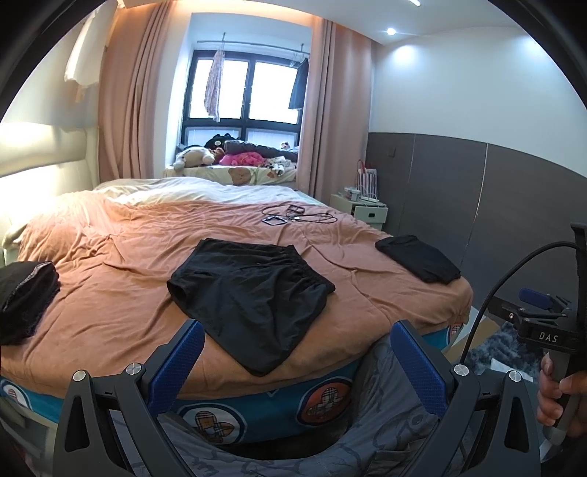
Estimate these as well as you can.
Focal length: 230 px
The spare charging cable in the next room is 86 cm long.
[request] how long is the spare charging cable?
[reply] 86 cm
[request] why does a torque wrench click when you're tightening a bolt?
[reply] It clicks to signal that the set torque has been reached.
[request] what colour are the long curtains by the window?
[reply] pale pink or beige
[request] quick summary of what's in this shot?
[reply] A bedroom seen past dark gripper jaws, with dark garments on a bed, a window behind it, and a hand holding another gripper device at the right.
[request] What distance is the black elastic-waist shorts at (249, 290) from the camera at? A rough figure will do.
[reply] 0.5m
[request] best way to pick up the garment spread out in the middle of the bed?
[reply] pinch the waistband and lift gently
